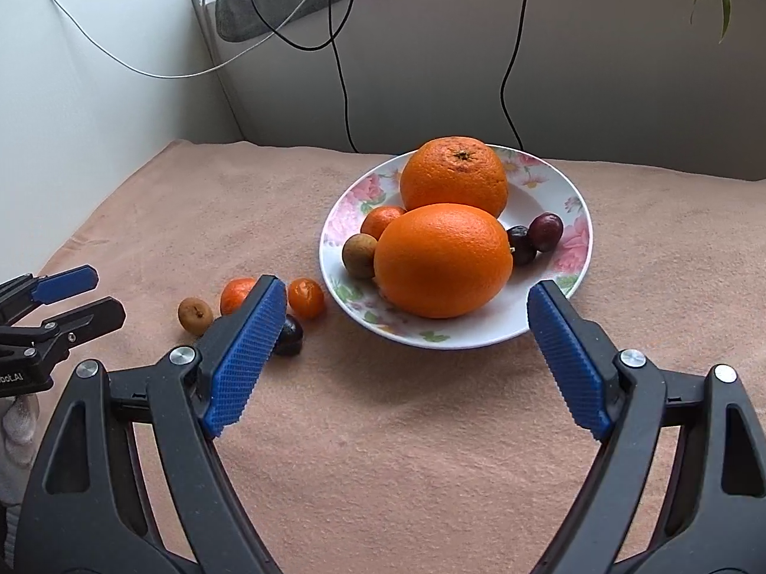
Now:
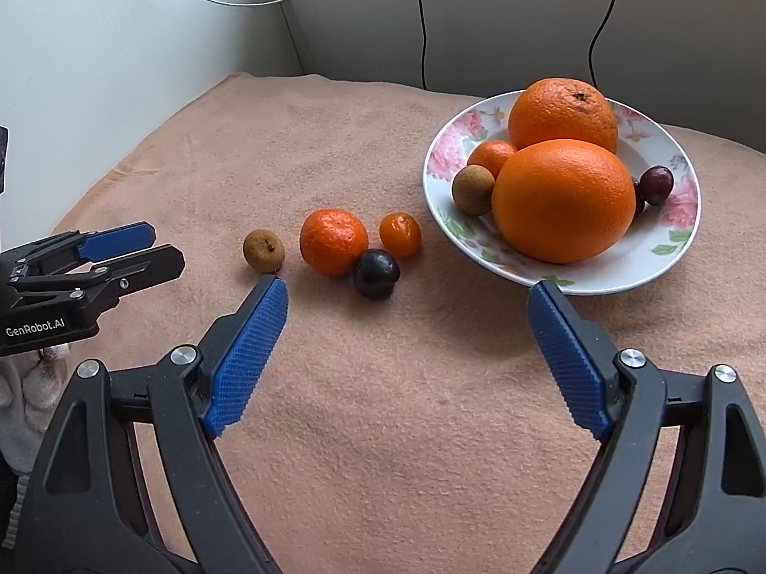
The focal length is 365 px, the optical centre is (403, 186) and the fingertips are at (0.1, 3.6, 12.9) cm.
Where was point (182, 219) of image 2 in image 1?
[130, 287]
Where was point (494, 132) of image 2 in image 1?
[392, 194]
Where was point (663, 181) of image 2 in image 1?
[549, 229]
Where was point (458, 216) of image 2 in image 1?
[349, 280]
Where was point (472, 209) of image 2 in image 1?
[361, 274]
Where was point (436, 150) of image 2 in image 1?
[334, 218]
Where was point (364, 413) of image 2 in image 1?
[278, 453]
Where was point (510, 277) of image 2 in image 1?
[388, 336]
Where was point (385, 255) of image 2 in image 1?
[289, 318]
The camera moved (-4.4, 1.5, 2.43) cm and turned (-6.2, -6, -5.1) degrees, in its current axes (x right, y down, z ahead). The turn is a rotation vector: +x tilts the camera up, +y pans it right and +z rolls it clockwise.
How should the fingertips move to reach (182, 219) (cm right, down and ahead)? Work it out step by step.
Same point in image 1: (130, 287)
Lens distortion: too large to triangulate
Estimated depth ≈ 27.5 cm
Right of the camera ≈ -19.4 cm
Down from the camera ≈ 2.9 cm
Offset = (right, down, depth) - fingertips = (-19.4, 2.9, 27.5) - (0.1, 3.6, 12.9) = (-19.5, -0.7, 14.6) cm
Between the fingers? no
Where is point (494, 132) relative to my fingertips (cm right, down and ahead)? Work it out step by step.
Same point in image 1: (392, 194)
Lens distortion: small
Without the rotation = (392, 194) rotated by (6.2, 6, 5.1) degrees = (431, 155)
Parallax in x = 431 - 494 = -63 px
Pixels from centre = 431 - 403 = 28 px
Depth = (focal length * move right - pixels from centre * move ahead) / parallax = (365 * (-4.4) - 28 * 2.43) / (-63) = (-1606 - 68.04) / (-63) = -1674.04 / (-63) = 26.6 cm
Right of the camera ≈ 6.9 cm
Down from the camera ≈ -4.1 cm
Offset = (right, down, depth) - fingertips = (6.9, -4.1, 26.6) - (0.1, 3.6, 12.9) = (6.8, -7.7, 13.7) cm
Between the fingers? no
